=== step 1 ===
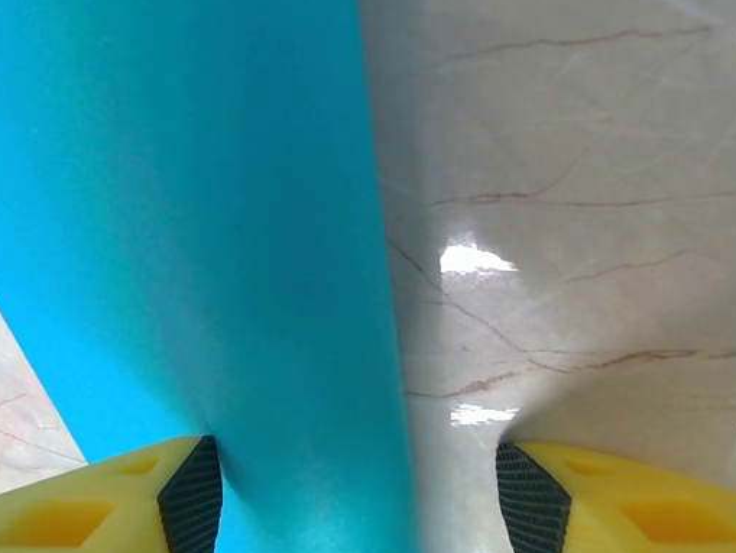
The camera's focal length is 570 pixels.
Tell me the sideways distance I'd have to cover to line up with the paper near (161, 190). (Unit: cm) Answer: 2.8 cm to the left.
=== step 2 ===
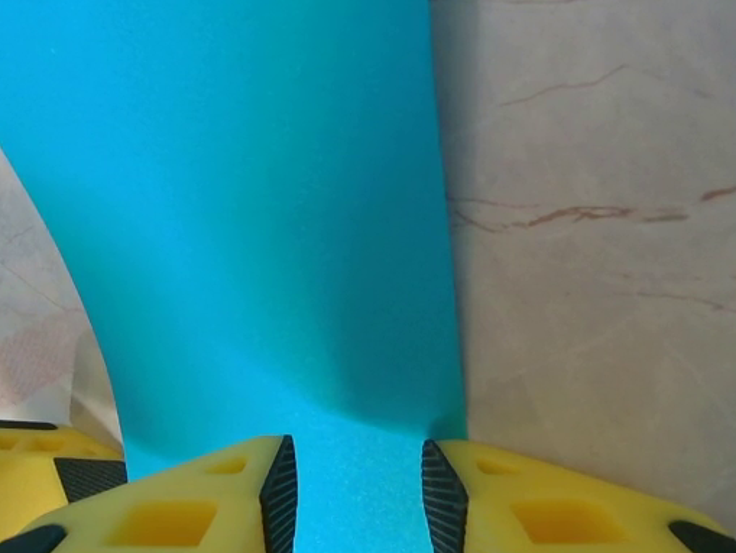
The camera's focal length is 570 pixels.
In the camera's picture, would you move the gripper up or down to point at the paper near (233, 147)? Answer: It has to go up to point at the paper near (233, 147).
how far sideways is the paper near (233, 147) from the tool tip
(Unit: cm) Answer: My estimate is 2.0 cm to the left.
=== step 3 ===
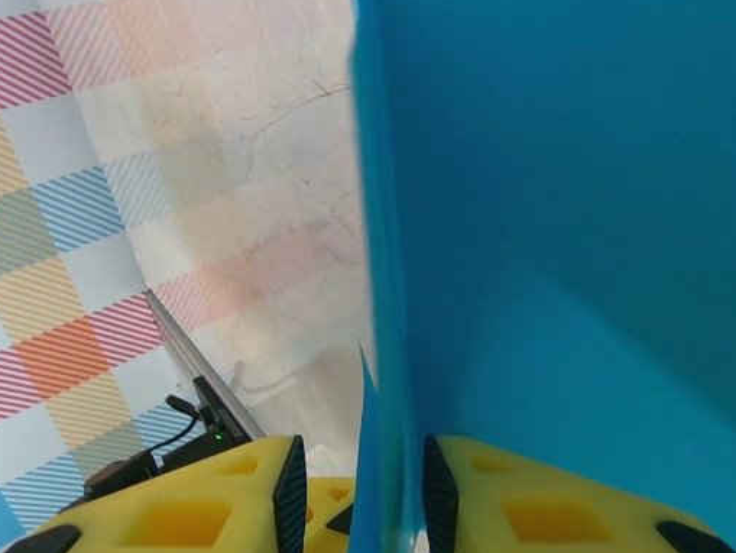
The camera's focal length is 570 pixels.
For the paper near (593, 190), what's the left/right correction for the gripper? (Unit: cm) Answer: Roughly 3.6 cm to the right.
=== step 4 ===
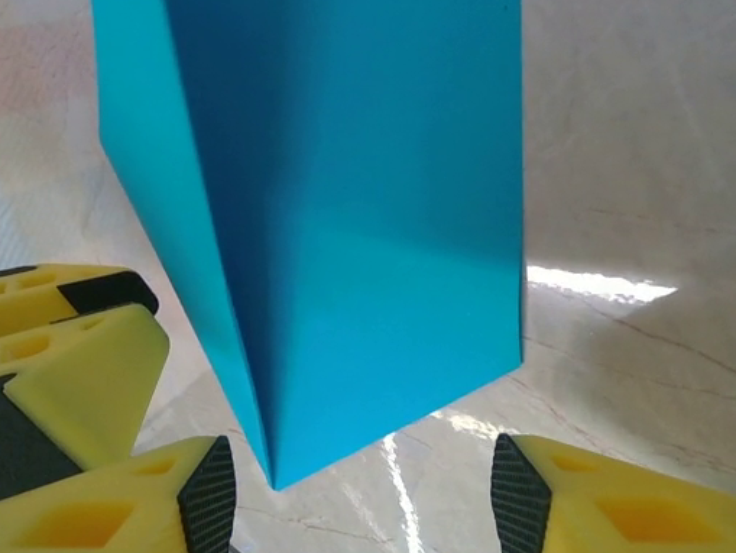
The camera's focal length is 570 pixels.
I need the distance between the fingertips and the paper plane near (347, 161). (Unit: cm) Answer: I estimate 5.4 cm.
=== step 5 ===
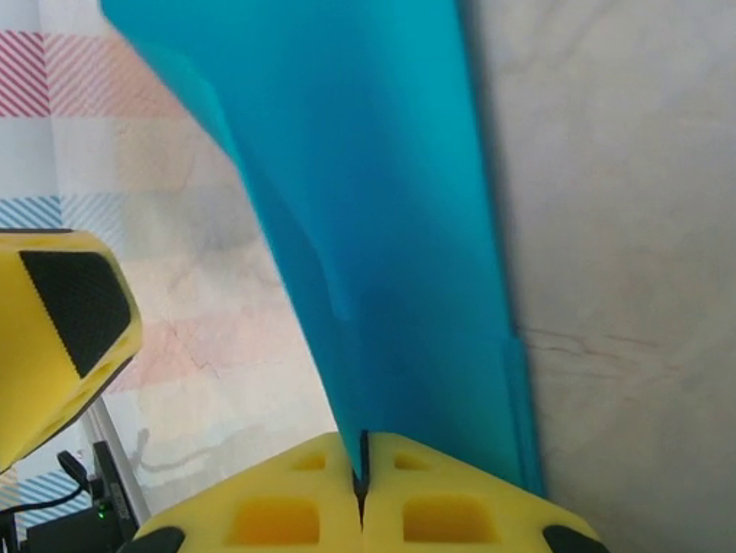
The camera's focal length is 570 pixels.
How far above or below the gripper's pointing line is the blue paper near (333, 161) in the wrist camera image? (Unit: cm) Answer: A correction of 4.1 cm up.
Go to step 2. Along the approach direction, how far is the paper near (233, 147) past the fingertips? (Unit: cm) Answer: 1.8 cm.
